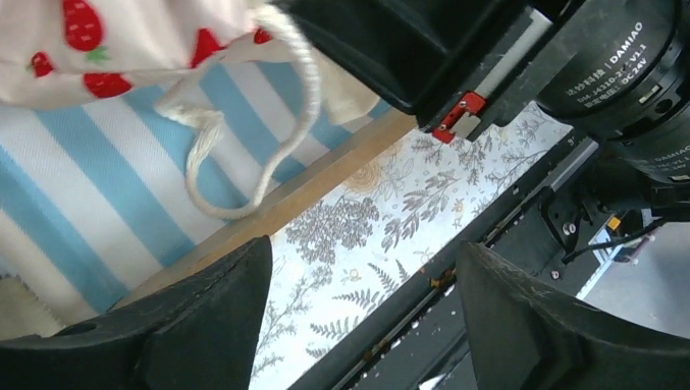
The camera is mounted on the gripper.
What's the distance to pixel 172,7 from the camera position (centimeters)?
11

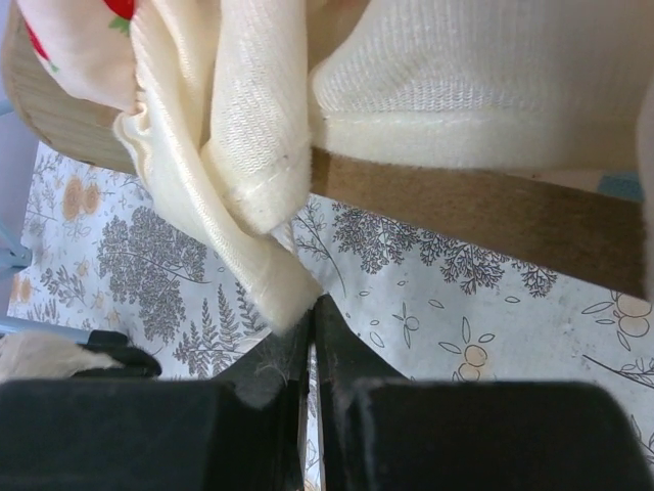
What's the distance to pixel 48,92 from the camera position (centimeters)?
14

